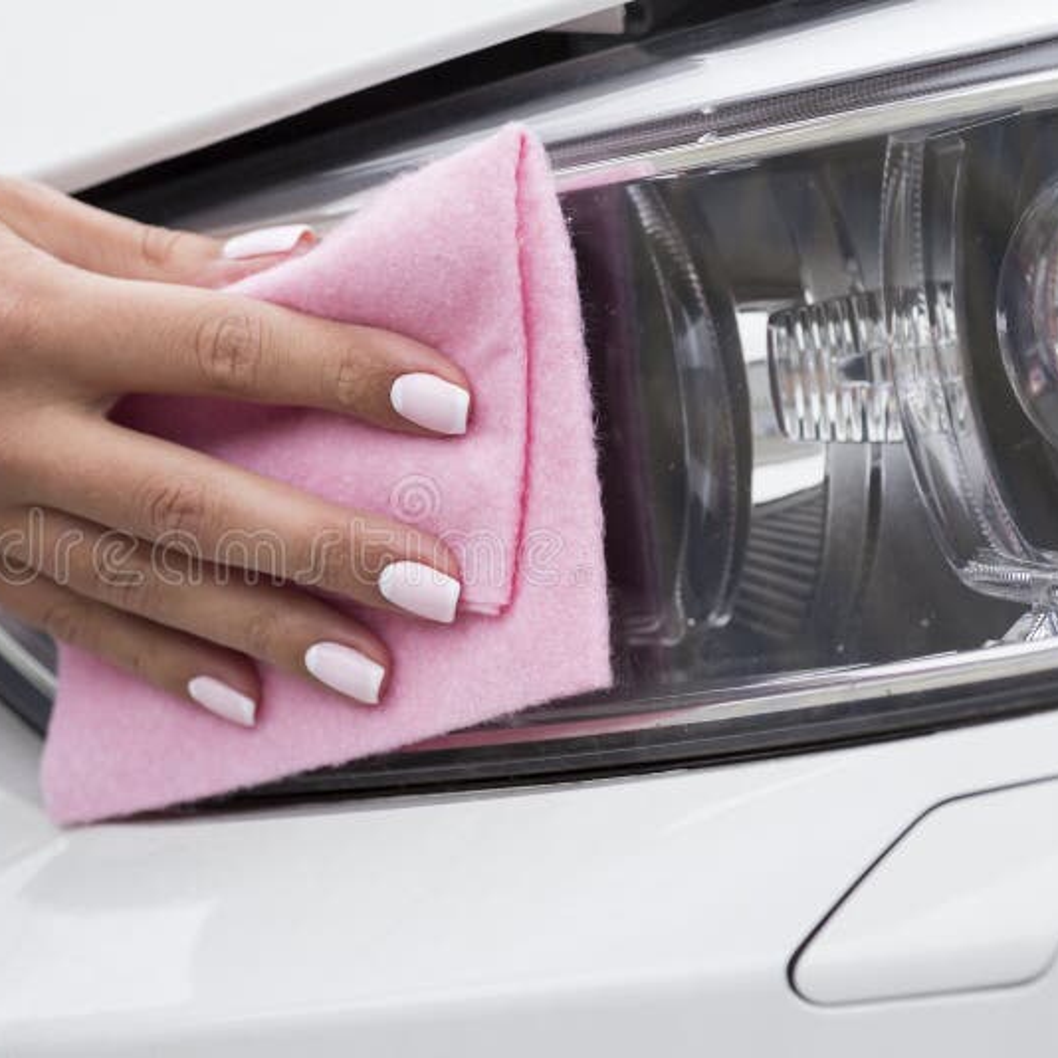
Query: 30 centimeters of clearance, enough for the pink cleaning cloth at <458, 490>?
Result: yes
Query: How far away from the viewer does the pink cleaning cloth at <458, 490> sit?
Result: 41 centimeters
